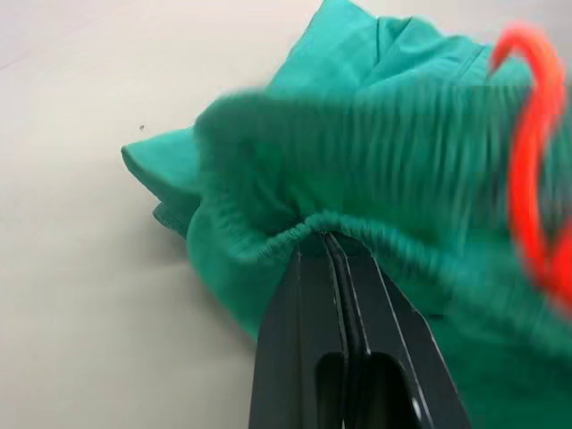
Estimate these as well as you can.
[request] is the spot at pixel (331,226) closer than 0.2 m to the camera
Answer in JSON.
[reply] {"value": true}
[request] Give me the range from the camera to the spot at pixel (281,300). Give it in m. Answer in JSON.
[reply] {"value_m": 0.067}
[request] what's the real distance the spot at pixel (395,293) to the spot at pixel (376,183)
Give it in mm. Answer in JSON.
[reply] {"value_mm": 29}
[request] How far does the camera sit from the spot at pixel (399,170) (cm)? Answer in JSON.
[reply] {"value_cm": 8.0}
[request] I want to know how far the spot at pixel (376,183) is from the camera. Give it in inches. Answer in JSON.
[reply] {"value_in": 3.3}
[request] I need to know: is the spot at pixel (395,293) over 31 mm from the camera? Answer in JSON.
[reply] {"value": true}
